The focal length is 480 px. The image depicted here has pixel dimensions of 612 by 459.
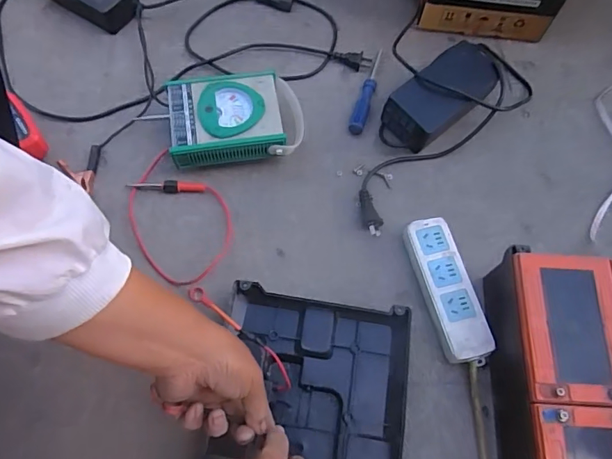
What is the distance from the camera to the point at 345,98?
708 mm

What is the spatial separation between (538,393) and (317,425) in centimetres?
22.9

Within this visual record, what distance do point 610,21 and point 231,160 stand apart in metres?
0.671

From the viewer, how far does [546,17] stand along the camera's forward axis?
721 millimetres

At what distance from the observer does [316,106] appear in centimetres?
70.9

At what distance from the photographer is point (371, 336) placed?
0.554 m

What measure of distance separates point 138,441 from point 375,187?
42.0 centimetres

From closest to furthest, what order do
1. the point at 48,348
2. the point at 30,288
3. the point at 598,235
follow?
the point at 30,288 → the point at 48,348 → the point at 598,235

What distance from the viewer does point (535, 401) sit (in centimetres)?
46.0

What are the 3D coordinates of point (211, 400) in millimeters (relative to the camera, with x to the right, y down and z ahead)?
(-84, 152, 427)

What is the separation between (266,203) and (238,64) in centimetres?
24.5

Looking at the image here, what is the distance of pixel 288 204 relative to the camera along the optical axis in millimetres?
627

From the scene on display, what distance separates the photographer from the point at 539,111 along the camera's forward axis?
0.717m

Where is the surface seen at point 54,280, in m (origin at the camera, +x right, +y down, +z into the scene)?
(-0.154, 0.031, 0.294)

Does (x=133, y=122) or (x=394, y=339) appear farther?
(x=133, y=122)

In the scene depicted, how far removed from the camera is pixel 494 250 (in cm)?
61.6

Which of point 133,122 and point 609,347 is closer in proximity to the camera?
point 609,347

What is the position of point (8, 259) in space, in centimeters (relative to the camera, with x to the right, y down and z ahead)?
(-17.5, 1.7, 28.3)

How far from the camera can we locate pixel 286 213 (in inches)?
24.47

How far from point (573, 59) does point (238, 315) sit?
2.151 feet

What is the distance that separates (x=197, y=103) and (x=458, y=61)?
0.363m

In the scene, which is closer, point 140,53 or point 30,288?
point 30,288

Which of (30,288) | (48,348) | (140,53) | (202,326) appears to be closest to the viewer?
(30,288)
